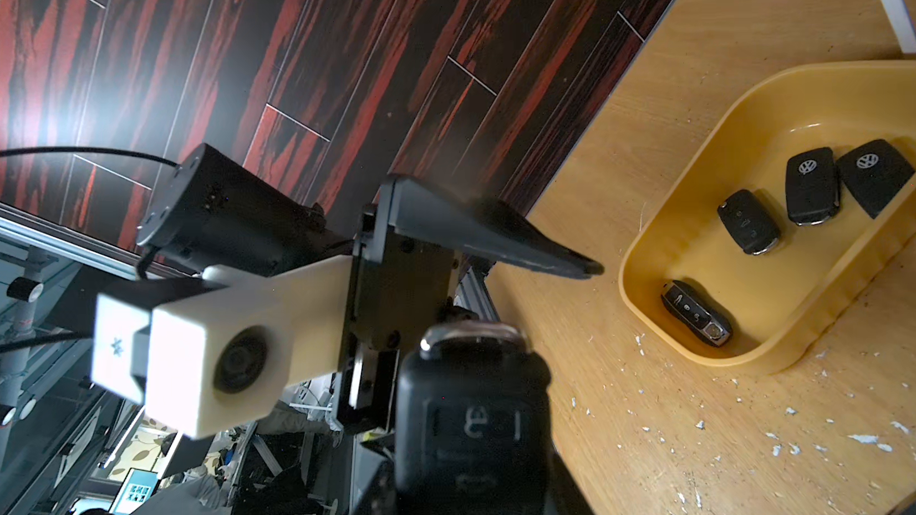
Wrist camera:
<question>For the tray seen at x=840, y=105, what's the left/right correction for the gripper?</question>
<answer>Best guess: 0.328 m to the right.</answer>
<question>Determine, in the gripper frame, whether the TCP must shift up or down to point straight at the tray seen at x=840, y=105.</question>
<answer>Go up.</answer>
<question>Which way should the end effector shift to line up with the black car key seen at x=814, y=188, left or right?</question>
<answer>Looks like right.</answer>
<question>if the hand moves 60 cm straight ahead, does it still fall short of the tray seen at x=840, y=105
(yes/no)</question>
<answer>No</answer>
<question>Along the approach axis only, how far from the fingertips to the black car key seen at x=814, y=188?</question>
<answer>That'd be 0.251 m.</answer>
